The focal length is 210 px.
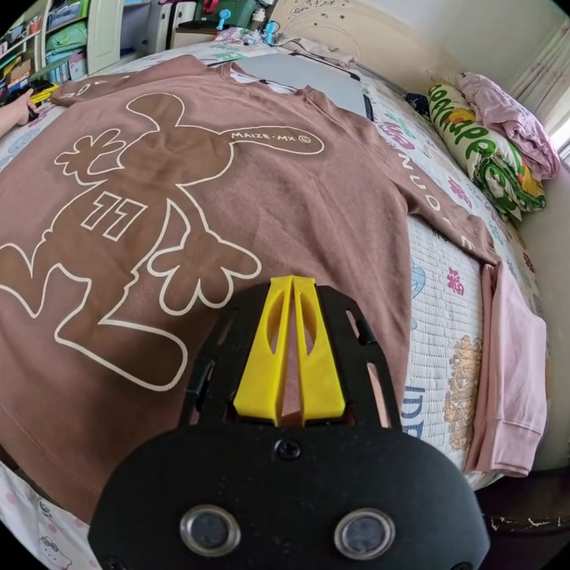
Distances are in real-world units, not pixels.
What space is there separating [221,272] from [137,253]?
0.294 feet

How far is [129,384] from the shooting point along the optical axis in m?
0.140

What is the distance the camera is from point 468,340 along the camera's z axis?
29.7 centimetres

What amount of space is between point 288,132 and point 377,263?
28.7 cm

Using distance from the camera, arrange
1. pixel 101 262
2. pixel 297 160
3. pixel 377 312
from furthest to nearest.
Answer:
pixel 297 160 → pixel 377 312 → pixel 101 262

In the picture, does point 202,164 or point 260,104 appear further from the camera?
point 260,104

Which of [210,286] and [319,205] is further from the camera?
[319,205]

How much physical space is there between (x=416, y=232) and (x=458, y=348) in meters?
0.231

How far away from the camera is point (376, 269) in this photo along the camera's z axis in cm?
26.6

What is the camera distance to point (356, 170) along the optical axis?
33.8 cm

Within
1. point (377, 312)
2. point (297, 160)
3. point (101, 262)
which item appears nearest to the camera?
point (101, 262)

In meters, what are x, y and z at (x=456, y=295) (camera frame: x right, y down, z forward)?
(0.328, 0.021, 0.331)

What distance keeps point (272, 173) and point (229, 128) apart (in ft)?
0.441

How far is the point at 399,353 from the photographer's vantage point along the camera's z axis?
0.751 ft

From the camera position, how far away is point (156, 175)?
0.740ft

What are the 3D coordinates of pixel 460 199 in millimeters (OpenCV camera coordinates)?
(632, -308, 576)

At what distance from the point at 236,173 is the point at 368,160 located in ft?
0.905

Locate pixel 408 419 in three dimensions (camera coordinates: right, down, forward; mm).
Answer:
(157, 173, 214)

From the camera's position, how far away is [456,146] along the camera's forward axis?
0.852 meters

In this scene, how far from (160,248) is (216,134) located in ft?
0.728

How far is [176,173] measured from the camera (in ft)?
0.769

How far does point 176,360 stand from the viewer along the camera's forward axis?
0.529ft
